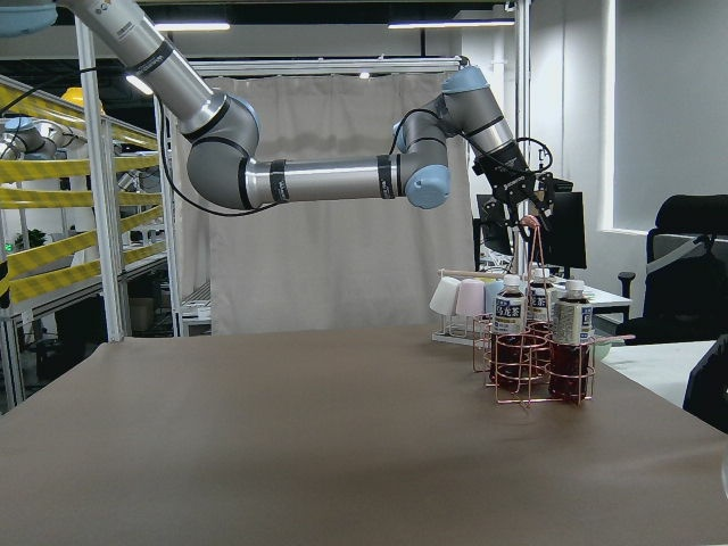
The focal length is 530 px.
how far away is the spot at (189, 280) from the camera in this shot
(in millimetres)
2229
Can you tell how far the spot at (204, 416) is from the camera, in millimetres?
942
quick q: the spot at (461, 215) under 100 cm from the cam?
nope
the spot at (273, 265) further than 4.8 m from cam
nope
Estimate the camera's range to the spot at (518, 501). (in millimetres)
650
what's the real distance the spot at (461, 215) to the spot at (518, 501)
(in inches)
62.3
